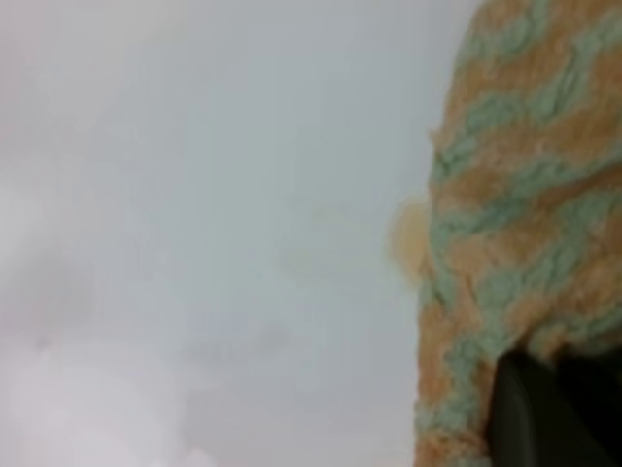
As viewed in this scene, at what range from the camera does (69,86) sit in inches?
8.84

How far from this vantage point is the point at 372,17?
0.188 metres

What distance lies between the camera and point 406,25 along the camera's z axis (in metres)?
0.186

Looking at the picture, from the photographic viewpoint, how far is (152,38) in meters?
0.211
